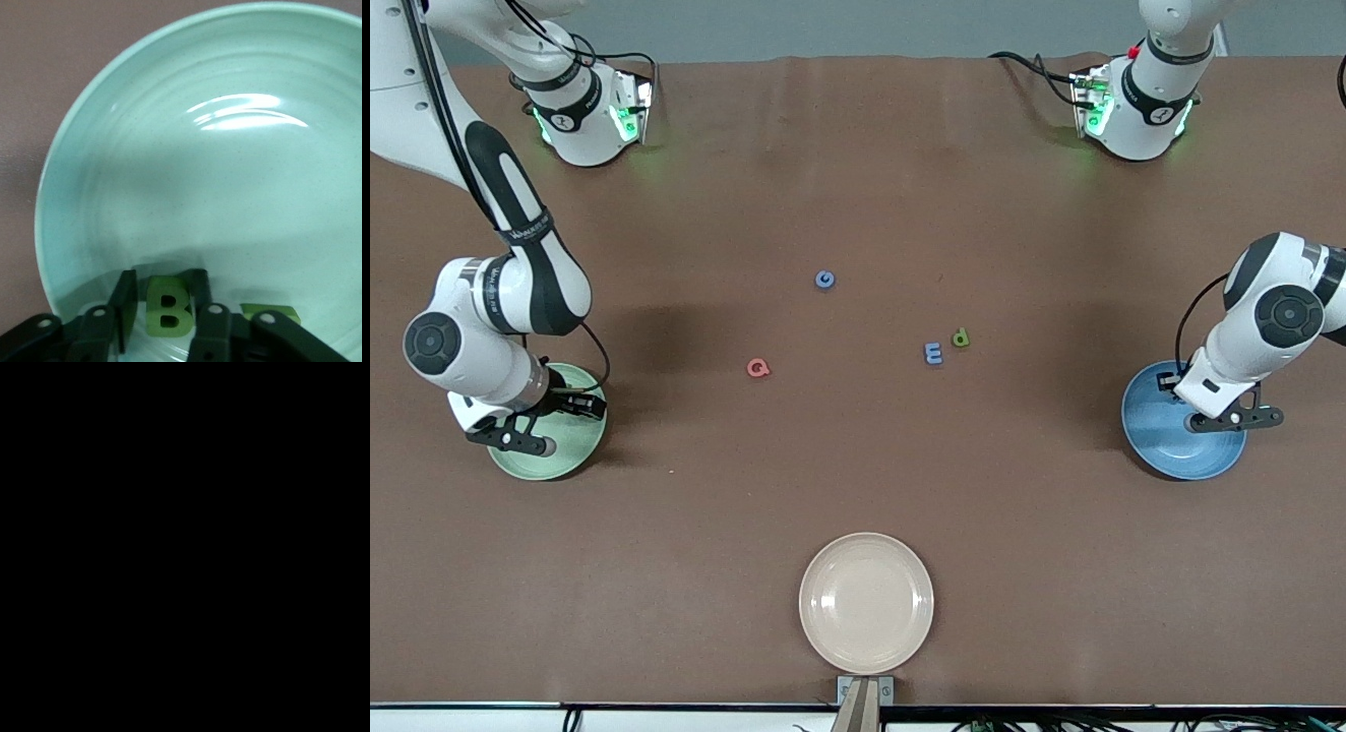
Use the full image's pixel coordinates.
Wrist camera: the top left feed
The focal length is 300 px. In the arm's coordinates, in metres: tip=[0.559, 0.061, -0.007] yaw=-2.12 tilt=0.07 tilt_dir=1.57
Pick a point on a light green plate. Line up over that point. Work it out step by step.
Light green plate: at (244, 176)
Where the gripper would land: (163, 286)
Error right in the image ≈ 0.041 m
Error up in the image ≈ 0.061 m
Image right, in the arm's axes = (cos(yaw), sin(yaw)) = (cos(-2.12), sin(-2.12)) = (-0.522, -0.853)
Image up, in the arm's axes = (-sin(yaw), cos(yaw)) = (0.853, -0.522)
Move = error right × image right + error up × image up = 0.041 × (-0.522, -0.853) + 0.061 × (0.853, -0.522) = (0.031, -0.067) m
Goal = tip + move = (0.559, 0.061) + (0.031, -0.067) = (0.590, -0.006) m
Length of the move = √(0.031² + (-0.067)²) = 0.074 m
Already lined up (within 0.02 m)? 0.074 ≥ 0.02, so no
